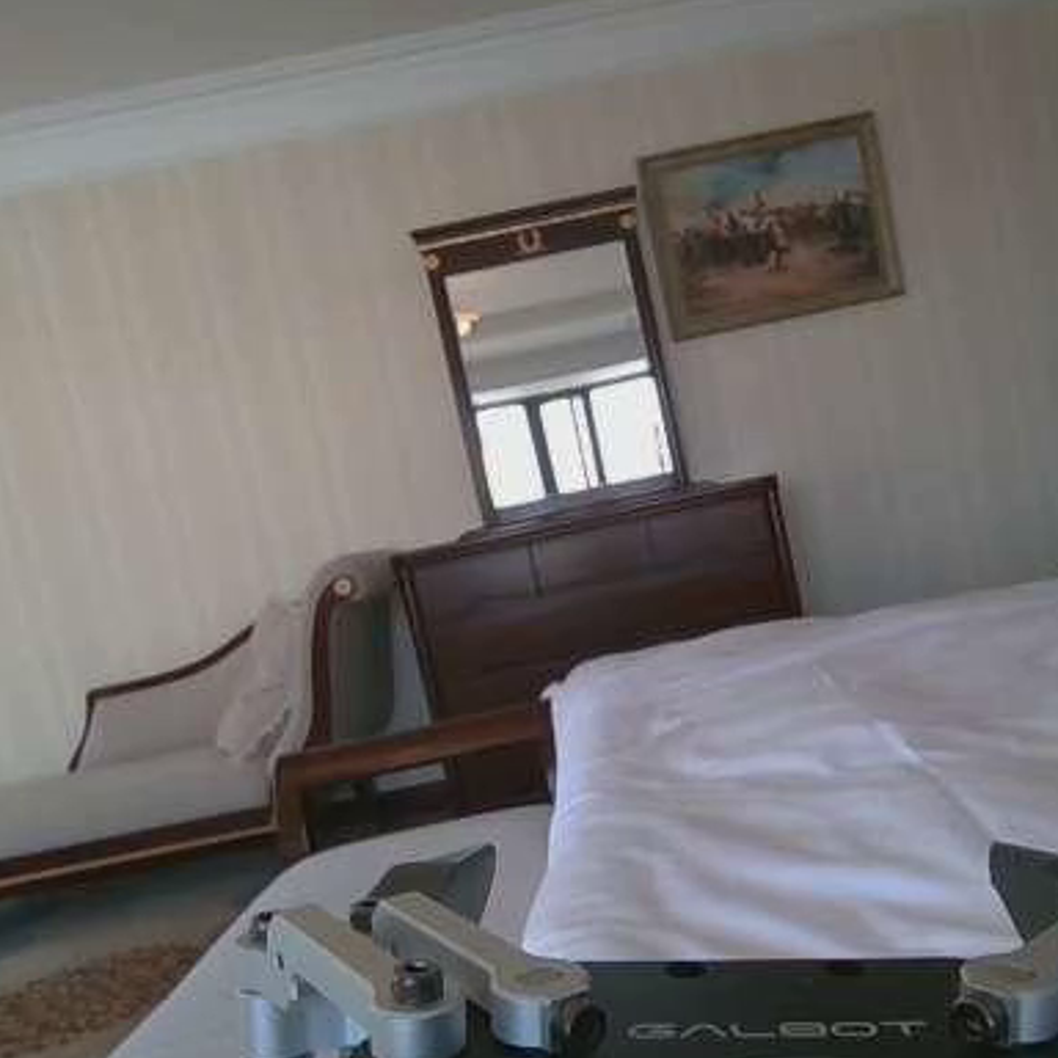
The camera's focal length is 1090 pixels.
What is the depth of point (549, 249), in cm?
354.3
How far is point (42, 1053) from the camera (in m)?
2.250
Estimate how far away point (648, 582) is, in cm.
321.9
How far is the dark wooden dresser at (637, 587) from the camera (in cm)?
321.3
